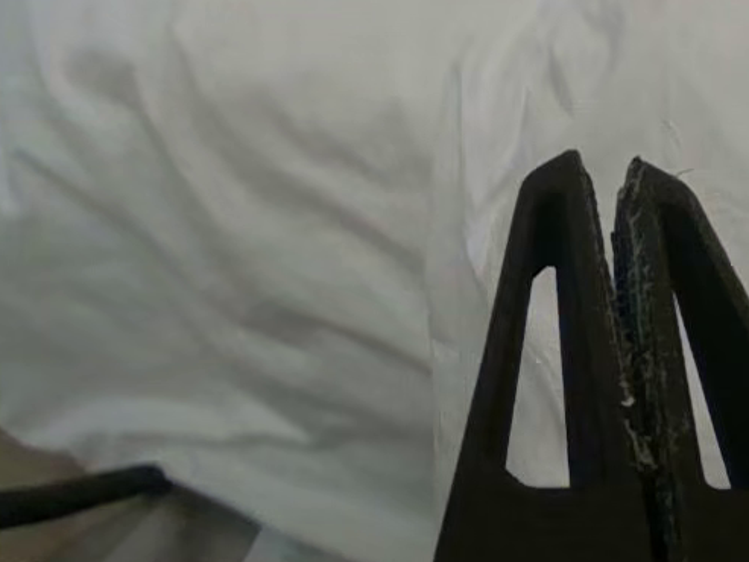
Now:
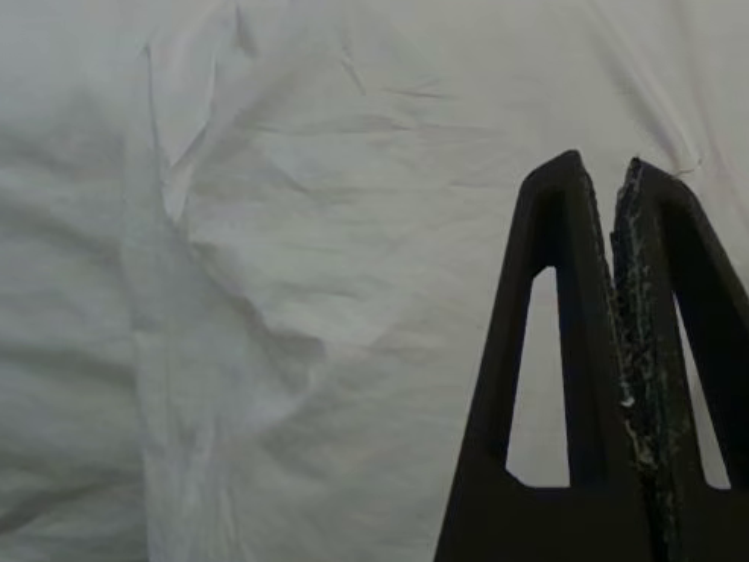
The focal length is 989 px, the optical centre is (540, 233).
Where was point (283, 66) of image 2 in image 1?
[593, 137]
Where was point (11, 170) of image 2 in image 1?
[329, 171]
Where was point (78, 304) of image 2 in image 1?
[386, 300]
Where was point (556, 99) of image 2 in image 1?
out of view
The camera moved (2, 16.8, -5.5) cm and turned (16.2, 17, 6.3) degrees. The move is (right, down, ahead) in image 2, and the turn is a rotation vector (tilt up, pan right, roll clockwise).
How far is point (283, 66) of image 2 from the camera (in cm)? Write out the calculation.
Match in image 1: (593, 137)
Lens distortion: small
Corrected for the turn = (593, 137) rotated by (-16.2, -17, -6.3) degrees = (297, 433)
Disparity in y = 433 − 66 = 367 px
Pixels from centre = 433 − 233 = 200 px
Depth = (focal length × move down − pixels from centre × move ahead) / disparity = (989 × 16.8 − 200 × (-5.5)) / 367 = (16615.2 − (-1100)) / 367 = 17715.2 / 367 = 48.3 cm
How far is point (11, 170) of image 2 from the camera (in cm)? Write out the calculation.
Match in image 1: (329, 171)
Lens distortion: small
Corrected for the turn = (329, 171) rotated by (-16.2, -17, -6.3) degrees = (-12, 511)
Disparity in y = 511 − 170 = 341 px
Pixels from centre = 511 − 233 = 278 px
Depth = (focal length × move down − pixels from centre × move ahead) / disparity = (989 × 16.8 − 278 × (-5.5)) / 341 = (16615.2 − (-1529)) / 341 = 18144.2 / 341 = 53.2 cm
